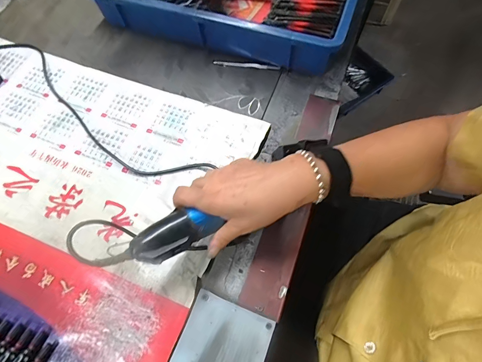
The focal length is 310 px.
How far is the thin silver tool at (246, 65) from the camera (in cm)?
50.9
